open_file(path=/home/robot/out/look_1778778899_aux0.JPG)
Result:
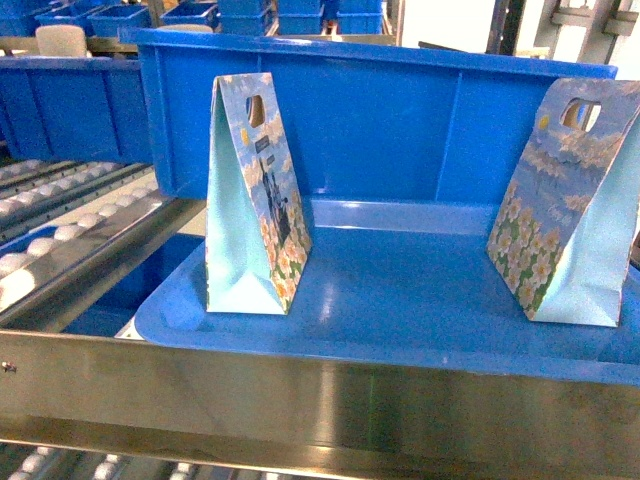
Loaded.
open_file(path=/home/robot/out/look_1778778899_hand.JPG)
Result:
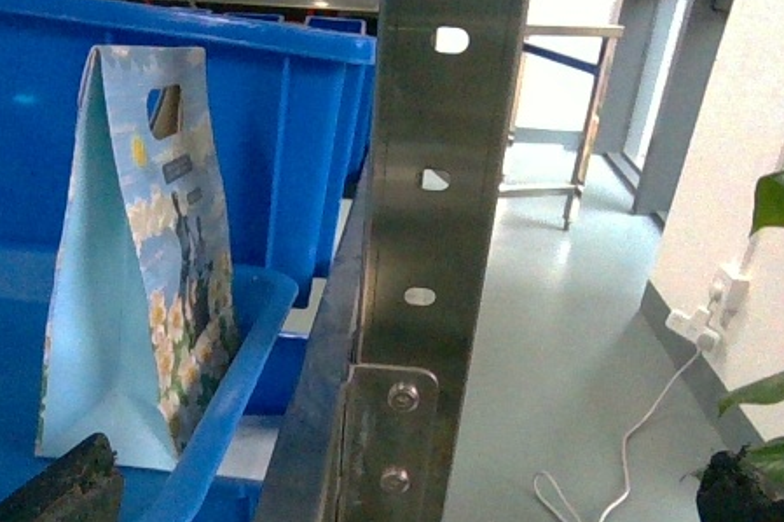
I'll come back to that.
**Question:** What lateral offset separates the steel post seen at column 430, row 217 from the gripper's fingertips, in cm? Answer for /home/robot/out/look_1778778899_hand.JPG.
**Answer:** 2.1 to the right

